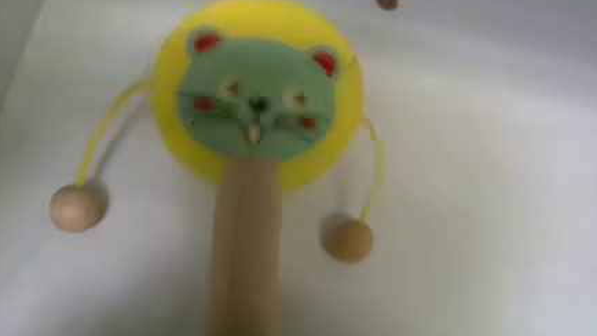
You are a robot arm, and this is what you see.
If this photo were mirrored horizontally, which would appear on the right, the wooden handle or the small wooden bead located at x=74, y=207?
The small wooden bead.
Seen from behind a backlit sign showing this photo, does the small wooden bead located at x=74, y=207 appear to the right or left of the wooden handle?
Right.
